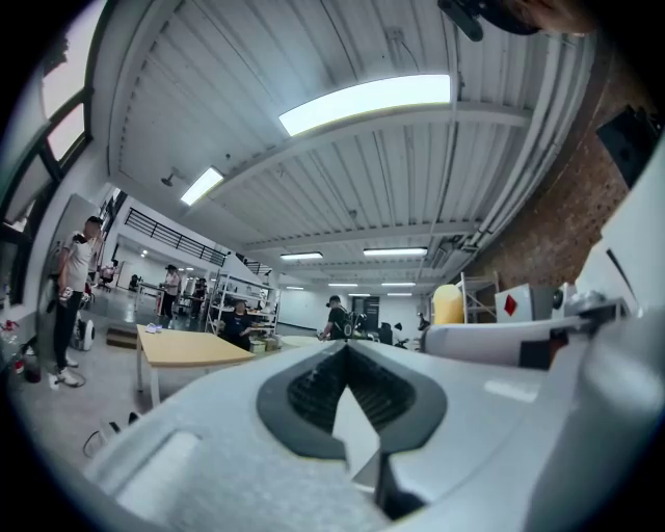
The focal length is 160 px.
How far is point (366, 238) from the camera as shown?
2.599 metres

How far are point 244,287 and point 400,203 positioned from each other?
12.930 feet

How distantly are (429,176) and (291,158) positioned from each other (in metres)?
1.524

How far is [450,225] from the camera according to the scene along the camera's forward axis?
2.093 meters

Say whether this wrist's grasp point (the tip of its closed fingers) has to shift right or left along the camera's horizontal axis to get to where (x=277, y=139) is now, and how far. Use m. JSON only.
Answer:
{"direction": "left", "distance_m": 0.576}

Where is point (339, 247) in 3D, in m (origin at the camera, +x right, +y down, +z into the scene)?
(0.068, -0.372, 3.522)

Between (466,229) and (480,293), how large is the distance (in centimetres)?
131.3

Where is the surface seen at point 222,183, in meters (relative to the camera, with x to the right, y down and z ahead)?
(-1.455, -1.039, 1.614)

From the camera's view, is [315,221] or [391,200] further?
[315,221]

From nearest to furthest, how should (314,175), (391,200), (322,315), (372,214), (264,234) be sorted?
(314,175) < (391,200) < (372,214) < (264,234) < (322,315)

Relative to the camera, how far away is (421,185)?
1601mm

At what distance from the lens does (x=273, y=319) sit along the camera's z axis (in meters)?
4.038

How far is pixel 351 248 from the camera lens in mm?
3491

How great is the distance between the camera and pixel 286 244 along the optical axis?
3301mm

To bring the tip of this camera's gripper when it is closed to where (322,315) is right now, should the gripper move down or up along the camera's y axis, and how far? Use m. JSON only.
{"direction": "down", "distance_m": 1.569}

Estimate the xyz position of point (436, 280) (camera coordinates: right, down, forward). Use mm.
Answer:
(2812, 446, 3918)

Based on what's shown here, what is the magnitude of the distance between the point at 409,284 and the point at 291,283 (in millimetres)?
3520

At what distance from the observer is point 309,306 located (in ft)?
16.322

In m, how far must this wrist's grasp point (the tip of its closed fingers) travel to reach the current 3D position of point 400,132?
1.636

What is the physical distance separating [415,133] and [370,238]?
1.688 metres

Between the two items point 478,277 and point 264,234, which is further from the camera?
point 264,234

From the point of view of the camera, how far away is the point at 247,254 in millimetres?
4055

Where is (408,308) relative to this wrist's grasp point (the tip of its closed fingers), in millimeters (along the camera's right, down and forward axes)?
(2226, 1305, 4354)

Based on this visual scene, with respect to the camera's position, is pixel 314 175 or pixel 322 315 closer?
pixel 314 175

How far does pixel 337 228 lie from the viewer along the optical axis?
9.036ft

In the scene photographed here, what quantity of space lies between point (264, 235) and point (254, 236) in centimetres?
32.1

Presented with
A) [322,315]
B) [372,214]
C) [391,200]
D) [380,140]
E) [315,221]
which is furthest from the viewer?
[322,315]
